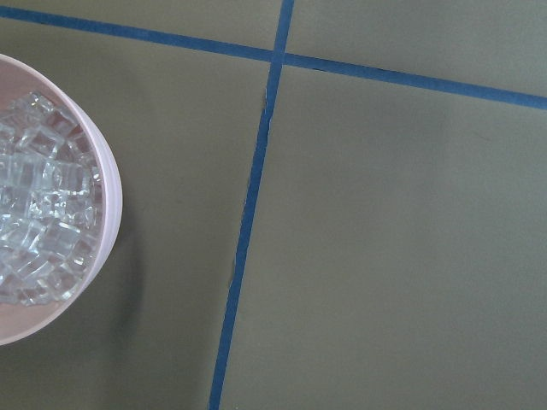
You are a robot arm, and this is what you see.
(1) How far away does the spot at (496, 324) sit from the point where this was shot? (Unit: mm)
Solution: About 344 millimetres.
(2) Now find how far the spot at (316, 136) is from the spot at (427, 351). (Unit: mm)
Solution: About 213 millimetres.
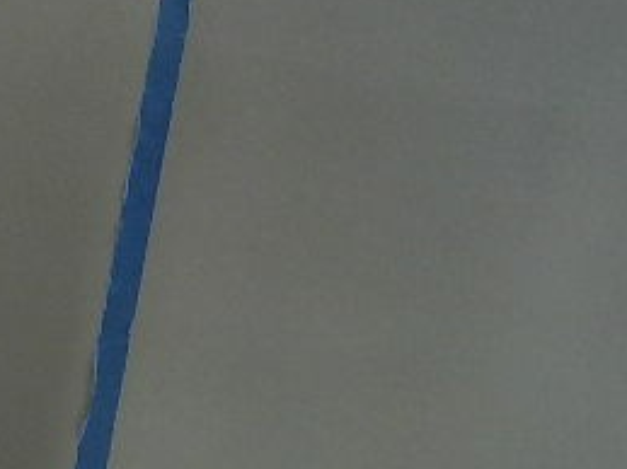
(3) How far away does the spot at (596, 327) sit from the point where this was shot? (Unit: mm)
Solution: About 351 millimetres.
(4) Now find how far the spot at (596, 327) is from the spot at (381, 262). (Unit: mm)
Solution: About 68 millimetres.
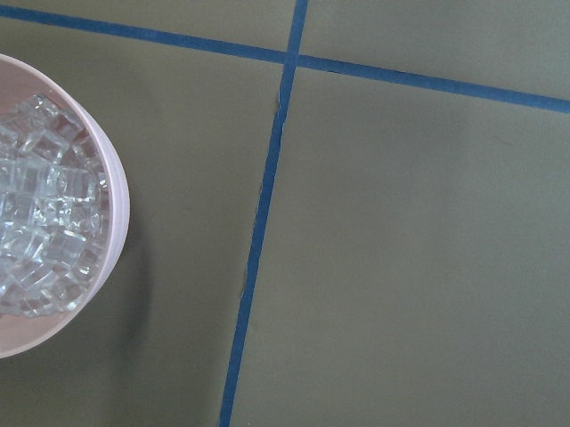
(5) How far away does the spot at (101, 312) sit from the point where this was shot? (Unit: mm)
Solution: About 358 millimetres.
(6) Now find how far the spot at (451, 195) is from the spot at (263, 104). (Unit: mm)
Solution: About 174 millimetres.
